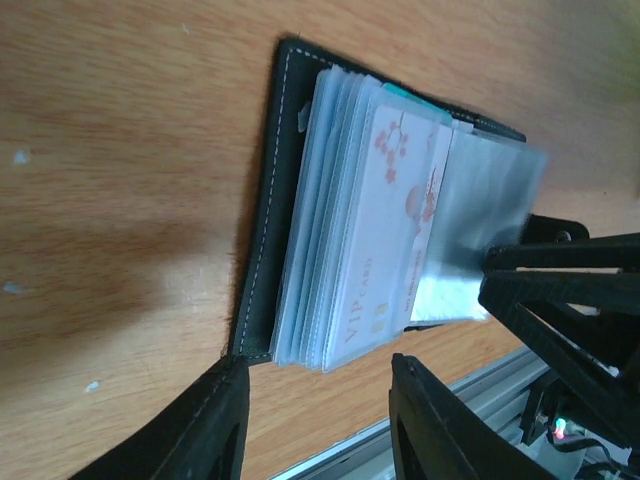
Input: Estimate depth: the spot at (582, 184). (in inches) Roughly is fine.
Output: 12
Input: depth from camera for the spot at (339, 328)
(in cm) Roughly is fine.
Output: 13
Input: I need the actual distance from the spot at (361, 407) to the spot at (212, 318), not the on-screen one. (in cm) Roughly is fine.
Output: 11
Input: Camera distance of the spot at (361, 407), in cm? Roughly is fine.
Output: 19
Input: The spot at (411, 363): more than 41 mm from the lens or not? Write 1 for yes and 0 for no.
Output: 1
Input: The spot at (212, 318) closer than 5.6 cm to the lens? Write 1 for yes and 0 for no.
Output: 0
